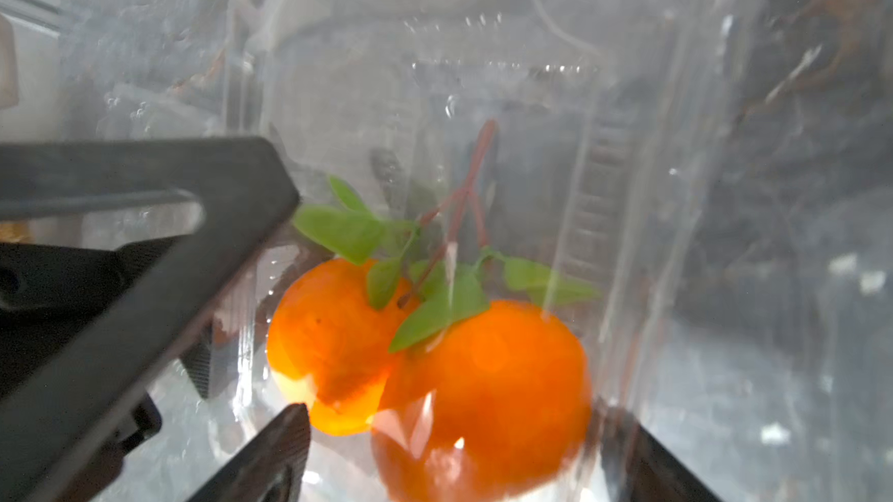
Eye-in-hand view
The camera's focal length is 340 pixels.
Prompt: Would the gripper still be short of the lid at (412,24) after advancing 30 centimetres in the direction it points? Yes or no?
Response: no

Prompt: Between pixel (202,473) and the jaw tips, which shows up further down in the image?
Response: Pixel (202,473) is further down in the image.

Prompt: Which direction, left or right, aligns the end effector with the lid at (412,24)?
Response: Pretty sure it's left.

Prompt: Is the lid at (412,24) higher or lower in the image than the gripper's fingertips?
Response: In the image, the lid at (412,24) appears higher than the gripper's fingertips.

